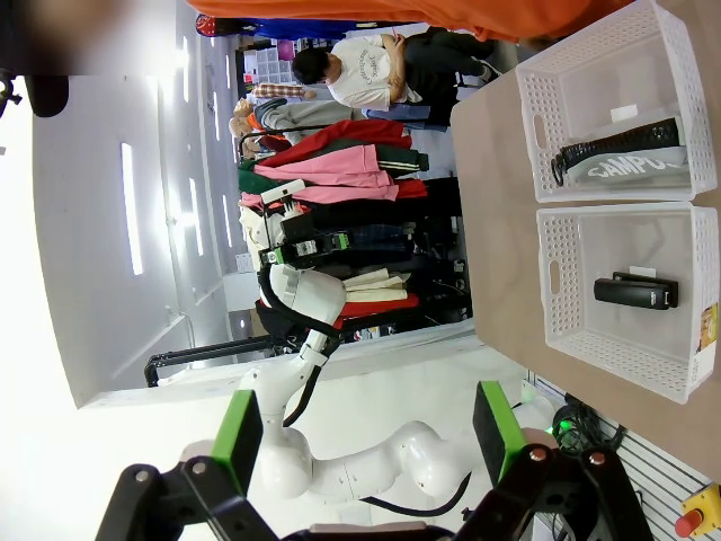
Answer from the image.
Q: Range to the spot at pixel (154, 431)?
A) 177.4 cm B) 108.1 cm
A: A) 177.4 cm
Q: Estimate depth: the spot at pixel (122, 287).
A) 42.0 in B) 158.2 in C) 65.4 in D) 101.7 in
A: D) 101.7 in
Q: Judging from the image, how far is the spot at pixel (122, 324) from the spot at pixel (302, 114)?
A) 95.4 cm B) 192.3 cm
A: B) 192.3 cm
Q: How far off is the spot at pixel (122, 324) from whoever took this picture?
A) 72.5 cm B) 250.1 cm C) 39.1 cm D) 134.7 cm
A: B) 250.1 cm
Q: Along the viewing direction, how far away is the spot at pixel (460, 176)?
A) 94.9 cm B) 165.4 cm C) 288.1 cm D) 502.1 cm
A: A) 94.9 cm
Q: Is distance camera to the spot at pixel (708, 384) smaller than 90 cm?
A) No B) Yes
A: B) Yes
